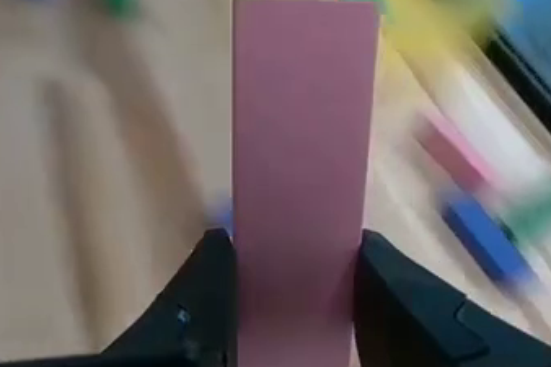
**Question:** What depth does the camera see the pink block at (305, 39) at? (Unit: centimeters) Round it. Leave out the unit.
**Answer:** 8

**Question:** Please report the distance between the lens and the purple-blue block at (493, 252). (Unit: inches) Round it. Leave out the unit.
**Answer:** 14

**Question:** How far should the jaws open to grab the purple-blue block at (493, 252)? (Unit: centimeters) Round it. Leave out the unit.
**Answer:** 3

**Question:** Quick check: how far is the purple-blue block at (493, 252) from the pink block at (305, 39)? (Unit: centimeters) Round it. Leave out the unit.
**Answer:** 32

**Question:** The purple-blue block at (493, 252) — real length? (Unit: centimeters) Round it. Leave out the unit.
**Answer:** 7

